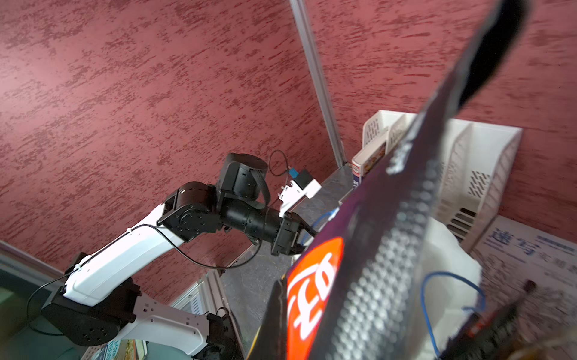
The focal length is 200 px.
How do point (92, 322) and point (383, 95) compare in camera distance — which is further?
point (383, 95)

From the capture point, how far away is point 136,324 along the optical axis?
0.372 metres

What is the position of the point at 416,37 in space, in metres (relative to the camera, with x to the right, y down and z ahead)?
(0.299, -0.294, 0.459)

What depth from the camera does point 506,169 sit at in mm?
445

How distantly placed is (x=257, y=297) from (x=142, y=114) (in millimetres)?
626

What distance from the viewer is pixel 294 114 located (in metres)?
0.799

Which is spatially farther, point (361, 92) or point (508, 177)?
point (361, 92)

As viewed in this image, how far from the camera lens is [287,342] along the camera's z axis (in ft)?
0.203

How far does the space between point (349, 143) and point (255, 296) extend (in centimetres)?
67.7

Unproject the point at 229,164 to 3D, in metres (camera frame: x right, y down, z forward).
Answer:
(-0.088, -0.018, 0.322)

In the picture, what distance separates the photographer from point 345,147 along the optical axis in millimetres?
939

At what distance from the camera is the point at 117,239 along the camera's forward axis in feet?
1.057

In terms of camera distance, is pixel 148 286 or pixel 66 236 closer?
pixel 66 236

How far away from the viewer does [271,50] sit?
0.675 metres

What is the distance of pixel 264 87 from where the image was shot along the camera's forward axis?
704 mm

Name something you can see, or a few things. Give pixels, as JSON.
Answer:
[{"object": "purple-and-cream packet", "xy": [359, 280]}]

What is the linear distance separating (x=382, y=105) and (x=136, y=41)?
0.703 meters
